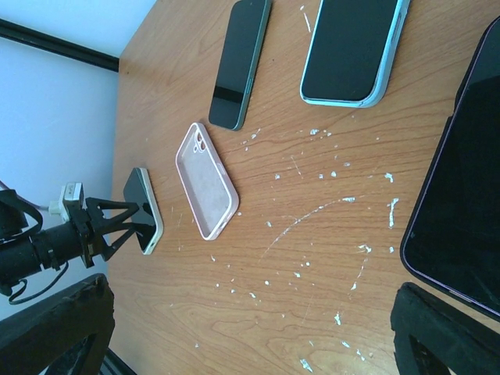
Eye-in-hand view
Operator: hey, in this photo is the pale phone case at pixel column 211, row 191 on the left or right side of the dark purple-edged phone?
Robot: left
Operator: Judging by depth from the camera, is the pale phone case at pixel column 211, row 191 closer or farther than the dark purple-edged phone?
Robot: farther
